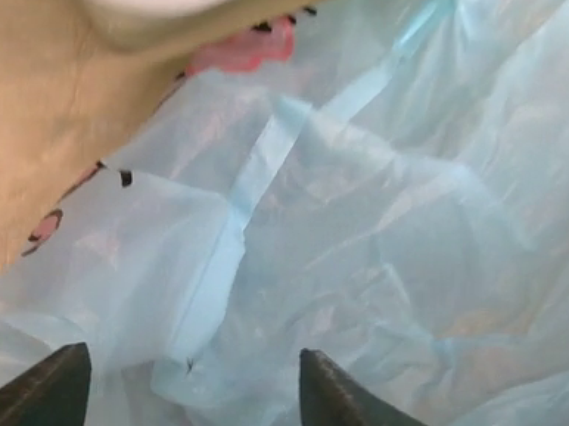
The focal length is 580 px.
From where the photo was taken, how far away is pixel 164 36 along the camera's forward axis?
0.278m

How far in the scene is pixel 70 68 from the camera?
0.854ft

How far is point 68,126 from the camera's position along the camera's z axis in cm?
25.4

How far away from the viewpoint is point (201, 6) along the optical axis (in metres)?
0.174

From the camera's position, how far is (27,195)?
240 millimetres

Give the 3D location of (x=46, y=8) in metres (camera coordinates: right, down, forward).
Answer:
(-0.110, -0.094, 0.263)

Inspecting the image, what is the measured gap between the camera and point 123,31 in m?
0.258

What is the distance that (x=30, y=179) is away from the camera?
242mm

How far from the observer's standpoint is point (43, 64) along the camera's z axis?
25.6 cm

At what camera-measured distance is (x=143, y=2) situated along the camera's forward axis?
0.553 feet

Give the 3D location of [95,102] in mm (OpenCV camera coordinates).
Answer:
(-87, -50, 261)
